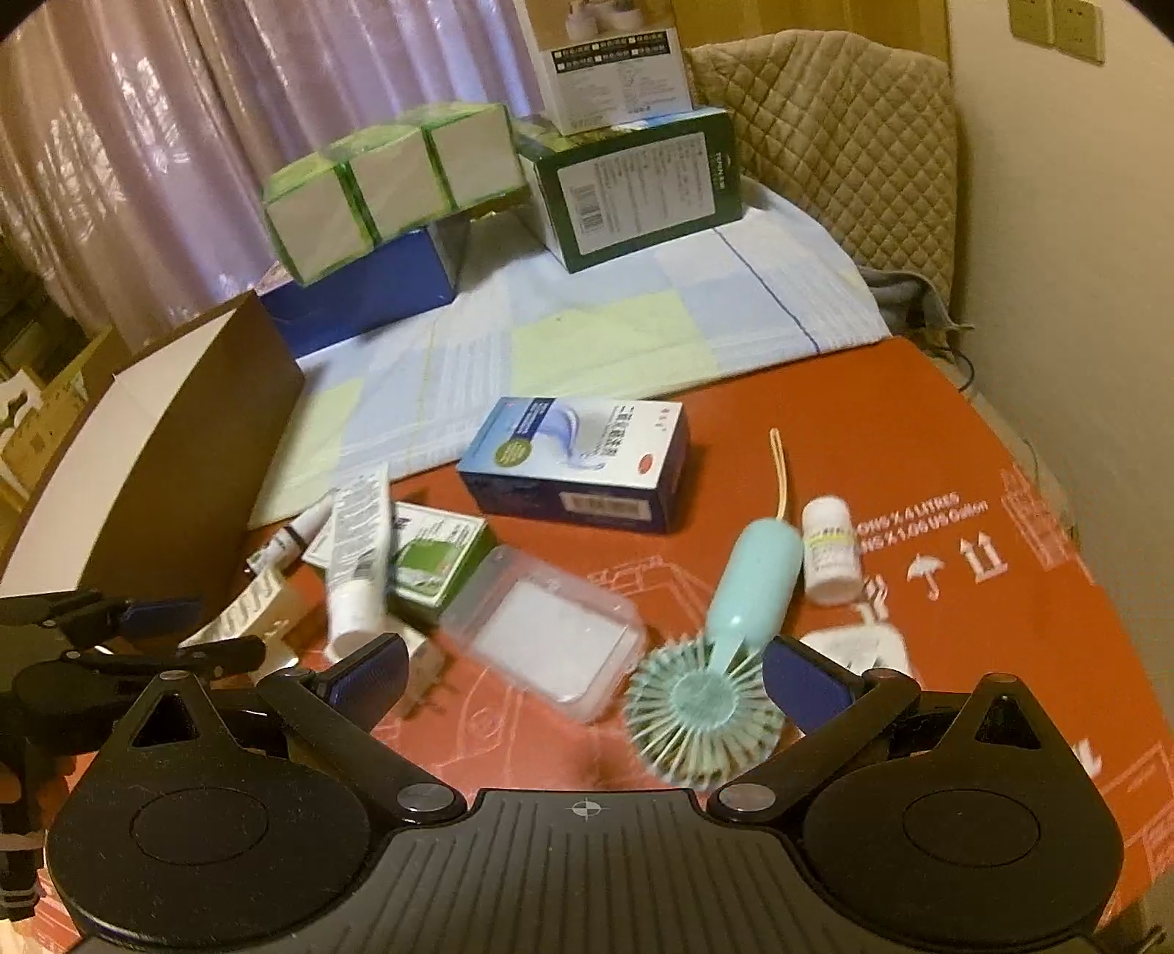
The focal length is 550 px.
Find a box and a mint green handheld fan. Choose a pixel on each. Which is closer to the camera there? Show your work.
Box: pixel (601, 461), depth ≈ 28.6 cm
Mint green handheld fan: pixel (703, 720), depth ≈ 19.3 cm
Depths: 19.3 < 28.6
Closer to the camera: mint green handheld fan
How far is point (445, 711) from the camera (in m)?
0.256
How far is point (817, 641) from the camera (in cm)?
20.8
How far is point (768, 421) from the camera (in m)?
0.330
